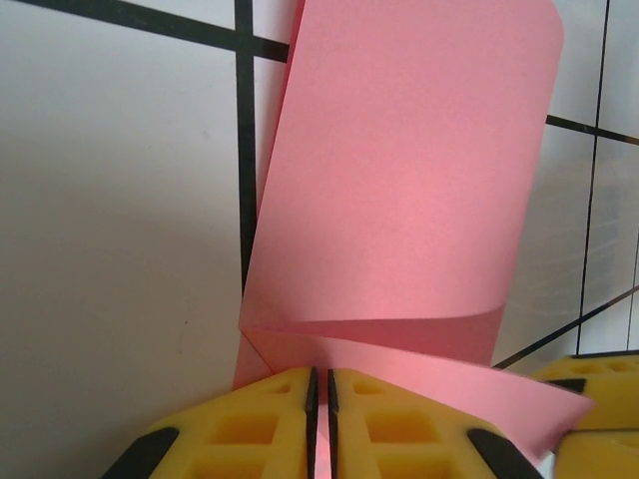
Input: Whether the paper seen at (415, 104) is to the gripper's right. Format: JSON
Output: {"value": true}
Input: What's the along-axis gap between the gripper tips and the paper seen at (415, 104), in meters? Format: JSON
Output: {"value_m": 0.045}
